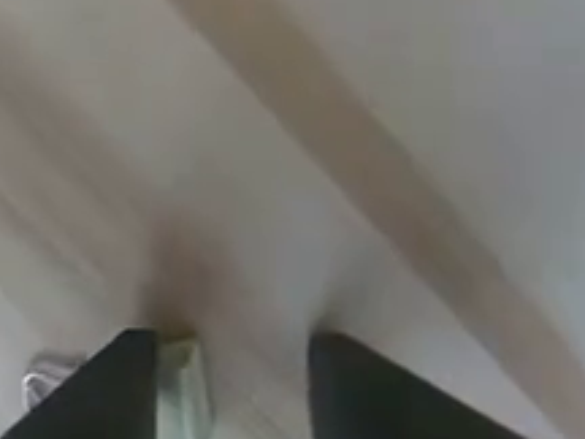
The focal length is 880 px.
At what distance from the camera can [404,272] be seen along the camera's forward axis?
0.095 metres

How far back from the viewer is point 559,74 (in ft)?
0.272

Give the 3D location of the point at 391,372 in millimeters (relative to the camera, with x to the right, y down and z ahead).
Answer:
(10, 16, 94)

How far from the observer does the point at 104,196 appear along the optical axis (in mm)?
93

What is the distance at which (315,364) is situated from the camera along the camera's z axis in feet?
0.328

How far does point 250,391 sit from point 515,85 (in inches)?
1.79

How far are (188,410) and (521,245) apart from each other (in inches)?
1.65

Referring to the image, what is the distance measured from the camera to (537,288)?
0.309ft

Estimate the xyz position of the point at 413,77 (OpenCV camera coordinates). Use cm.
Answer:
(1.1, -1.3, 8.4)

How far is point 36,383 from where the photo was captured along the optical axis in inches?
4.12

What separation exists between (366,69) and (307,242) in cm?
2.0

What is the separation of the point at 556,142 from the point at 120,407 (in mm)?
47

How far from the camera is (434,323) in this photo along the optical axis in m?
0.098

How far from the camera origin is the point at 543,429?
10.3cm

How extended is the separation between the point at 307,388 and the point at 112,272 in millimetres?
27

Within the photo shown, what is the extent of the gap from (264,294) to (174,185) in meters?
0.016

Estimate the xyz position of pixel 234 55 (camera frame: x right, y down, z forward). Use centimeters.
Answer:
(-0.6, -1.6, 8.4)

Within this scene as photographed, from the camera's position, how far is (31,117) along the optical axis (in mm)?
89
